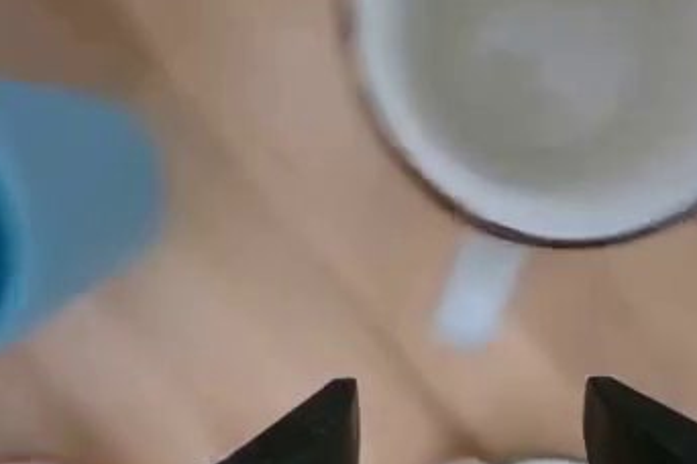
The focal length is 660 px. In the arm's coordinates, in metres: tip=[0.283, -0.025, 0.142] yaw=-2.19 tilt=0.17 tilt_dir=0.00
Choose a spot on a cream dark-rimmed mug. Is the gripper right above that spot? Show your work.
Cream dark-rimmed mug: pixel (585, 62)
Spot straight below the gripper: (485, 251)
Gap right in the image ≈ 0.035 m
Gap up in the image ≈ 0.070 m
Image right, in the arm's axes = (cos(yaw), sin(yaw)) = (cos(-2.19), sin(-2.19)) = (-0.580, -0.814)
Image up, in the arm's axes = (-sin(yaw), cos(yaw)) = (0.814, -0.580)
Move = gap right × image right + gap up × image up = 0.035 × (-0.580, -0.814) + 0.070 × (0.814, -0.580) = (0.037, -0.069) m
Target = tip + move = (0.283, -0.025) + (0.037, -0.069) = (0.320, -0.094) m
Length of the move = √(0.037² + (-0.069)²) = 0.078 m
Lined up (within 0.02 m)? 0.078 ≥ 0.02, so no
